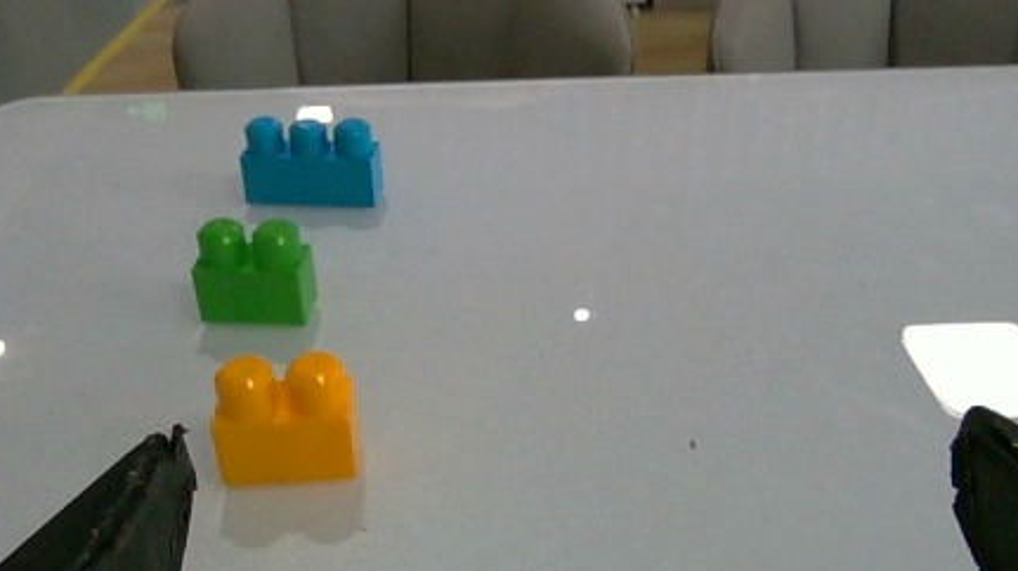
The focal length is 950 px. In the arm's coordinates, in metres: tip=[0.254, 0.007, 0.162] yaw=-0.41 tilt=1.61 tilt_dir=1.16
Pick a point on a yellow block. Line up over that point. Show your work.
Yellow block: pixel (284, 428)
Spot straight below the gripper: below the image
Gap right in the image ≈ -0.084 m
Gap up in the image ≈ 0.251 m
Image right, in the arm's axes = (cos(yaw), sin(yaw)) = (cos(-0.41), sin(-0.41)) = (0.917, -0.399)
Image up, in the arm's axes = (-sin(yaw), cos(yaw)) = (0.399, 0.917)
Move = gap right * image right + gap up * image up = -0.084 * (0.917, -0.399) + 0.251 * (0.399, 0.917) = (0.023, 0.264) m
Target = tip + move = (0.254, 0.007) + (0.023, 0.264) = (0.277, 0.271) m
Distance to move = sqrt(0.023^2 + 0.264^2) = 0.265 m
Already lined up (within 0.02 m)? 0.265 >= 0.02, so no
